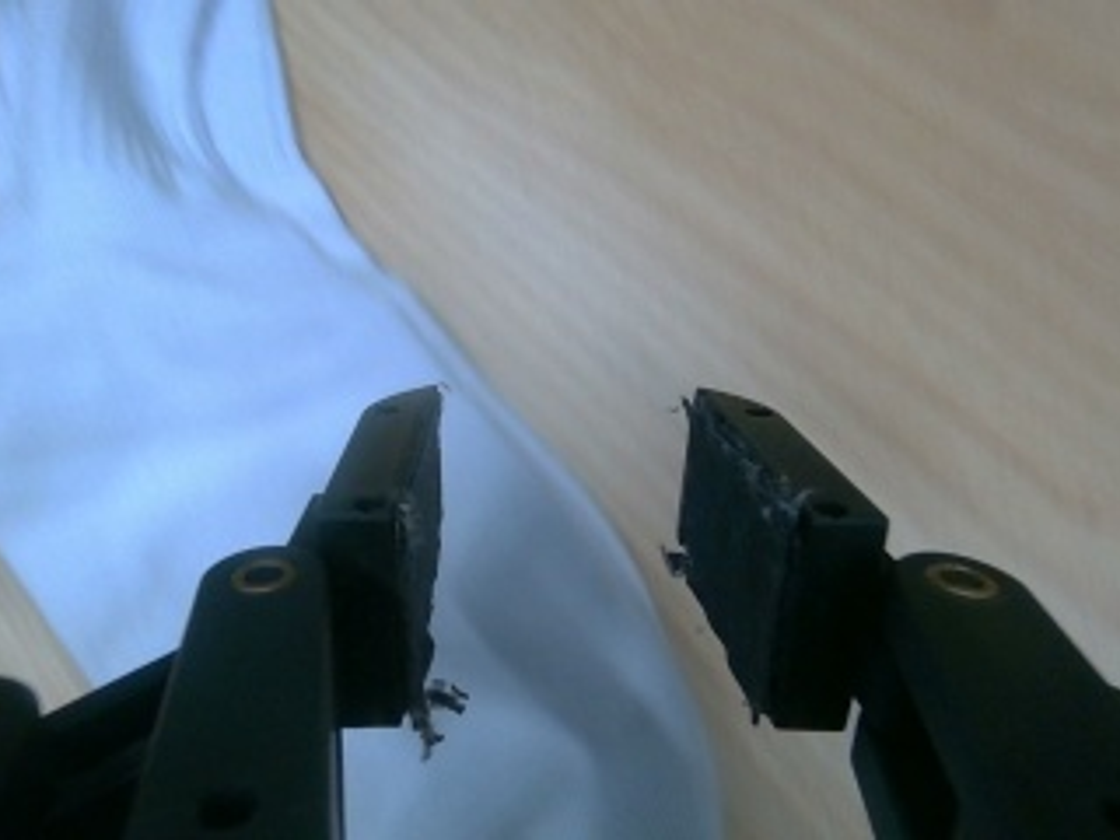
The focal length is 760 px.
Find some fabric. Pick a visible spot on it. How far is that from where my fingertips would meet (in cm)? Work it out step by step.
Where the fingertips would meet: at (548, 478), depth ≈ 11.2 cm
Fabric: at (138, 365), depth ≈ 15.6 cm
Forward = object depth - fingertip depth = 15.6 - 11.2 = 4.4 cm
Right of the fingertips ≈ -8.1 cm
Down from the fingertips ≈ -2.0 cm
Total distance = sqrt(forward^2 + right^2 + down^2) = sqrt(4.4^2 + (-8.1)^2 + (-2.0)^2) = 9.4 cm
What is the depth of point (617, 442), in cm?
15.3
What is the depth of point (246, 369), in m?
0.15
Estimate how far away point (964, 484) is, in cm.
14.9
